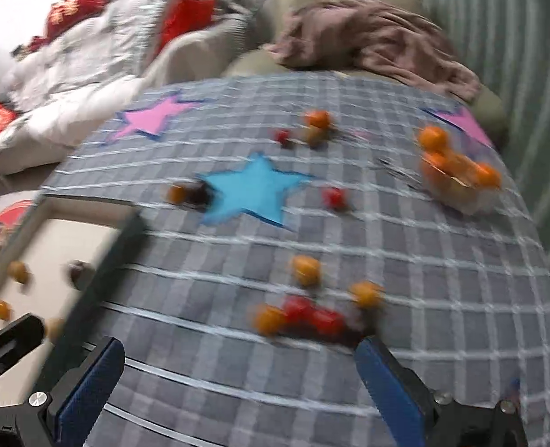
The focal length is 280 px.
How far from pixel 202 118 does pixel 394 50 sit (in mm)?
701

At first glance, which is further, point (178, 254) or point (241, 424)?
point (178, 254)

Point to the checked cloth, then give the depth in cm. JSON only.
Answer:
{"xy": [246, 439], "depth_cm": 13.8}

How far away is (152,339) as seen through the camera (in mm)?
186

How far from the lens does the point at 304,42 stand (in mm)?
758

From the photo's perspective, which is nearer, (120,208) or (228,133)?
(120,208)

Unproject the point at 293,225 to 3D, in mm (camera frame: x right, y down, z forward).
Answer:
(17, 2, 256)

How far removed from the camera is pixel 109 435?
5.19 inches

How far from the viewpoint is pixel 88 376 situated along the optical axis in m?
0.065

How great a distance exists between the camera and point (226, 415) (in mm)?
149

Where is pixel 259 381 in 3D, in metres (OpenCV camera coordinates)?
(-0.008, 0.107, 0.165)

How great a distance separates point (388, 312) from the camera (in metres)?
0.193

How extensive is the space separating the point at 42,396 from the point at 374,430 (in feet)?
0.603

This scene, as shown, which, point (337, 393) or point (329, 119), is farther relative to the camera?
point (329, 119)

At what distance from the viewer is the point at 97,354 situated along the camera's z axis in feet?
0.250

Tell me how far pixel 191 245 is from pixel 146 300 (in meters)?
0.066

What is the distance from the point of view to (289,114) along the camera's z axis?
1.353 feet

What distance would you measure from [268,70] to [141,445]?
2.987 feet
